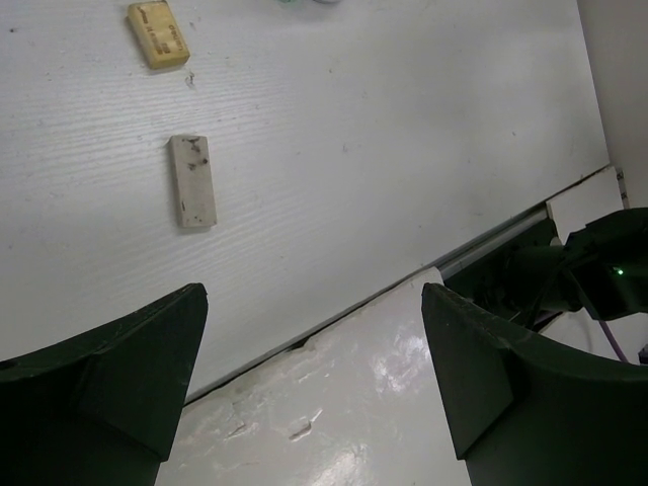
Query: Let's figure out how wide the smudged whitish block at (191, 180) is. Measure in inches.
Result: 0.8 in
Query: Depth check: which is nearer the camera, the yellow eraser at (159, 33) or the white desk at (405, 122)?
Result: The yellow eraser
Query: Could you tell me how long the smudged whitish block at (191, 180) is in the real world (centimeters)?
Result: 5.5 cm
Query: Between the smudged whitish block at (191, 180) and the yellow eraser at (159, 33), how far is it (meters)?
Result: 0.085 m
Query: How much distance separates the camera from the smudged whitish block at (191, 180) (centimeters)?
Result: 23.2 cm
